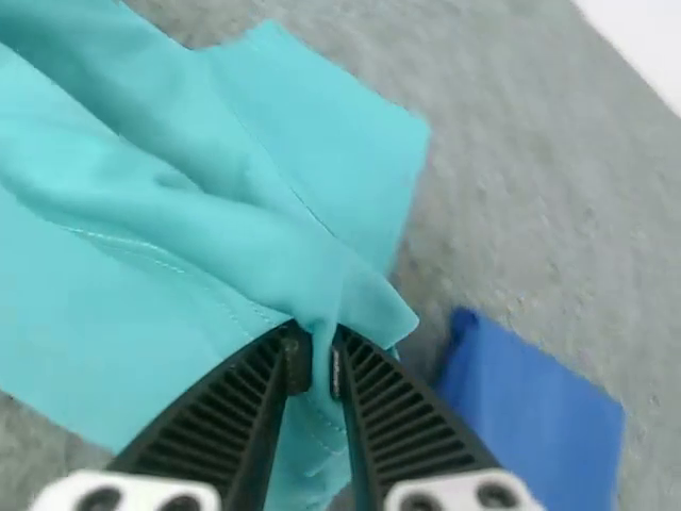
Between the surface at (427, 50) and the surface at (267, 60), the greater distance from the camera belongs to the surface at (427, 50).
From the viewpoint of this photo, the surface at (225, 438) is 4 inches away.
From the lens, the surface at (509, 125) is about 12 inches away.
